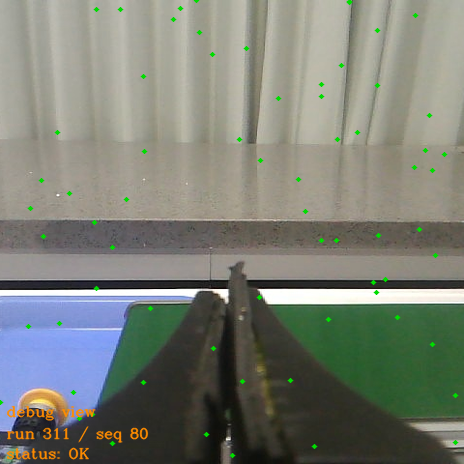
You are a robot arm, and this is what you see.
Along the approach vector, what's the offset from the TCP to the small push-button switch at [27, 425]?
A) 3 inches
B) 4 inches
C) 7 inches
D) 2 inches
C)
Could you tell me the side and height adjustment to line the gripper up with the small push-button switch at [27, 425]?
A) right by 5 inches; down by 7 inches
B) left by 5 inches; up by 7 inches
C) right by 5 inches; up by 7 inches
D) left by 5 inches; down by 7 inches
D)
